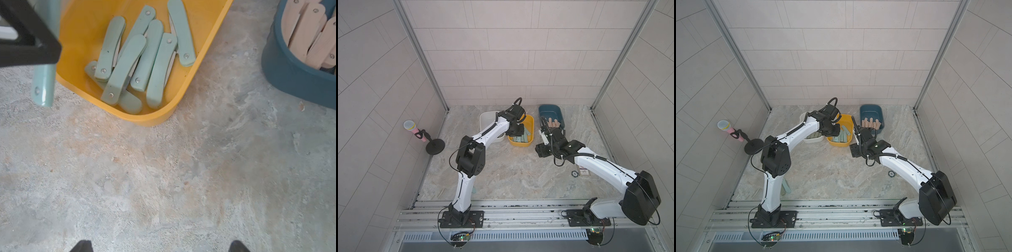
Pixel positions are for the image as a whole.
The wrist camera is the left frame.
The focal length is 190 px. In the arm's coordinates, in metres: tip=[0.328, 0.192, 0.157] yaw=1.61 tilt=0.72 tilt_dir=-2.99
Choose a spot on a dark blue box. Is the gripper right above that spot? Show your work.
Dark blue box: pixel (309, 86)
Where the gripper would land: (171, 214)
Gap right in the image: about 0.150 m
Gap up in the image: about 0.127 m
Image right, in the arm's axes = (cos(yaw), sin(yaw)) = (cos(1.61), sin(1.61)) = (-0.039, 0.999)
Image up, in the arm's axes = (-sin(yaw), cos(yaw)) = (-0.999, -0.039)
Move = gap right * image right + gap up * image up = 0.150 * (-0.039, 0.999) + 0.127 * (-0.999, -0.039) = (-0.133, 0.145) m
New position = tip + move = (0.328, 0.192) + (-0.133, 0.145) = (0.195, 0.337) m
Distance to move = sqrt((-0.133)^2 + 0.145^2) = 0.197 m
Lined up (within 0.02 m)? 0.197 >= 0.02, so no
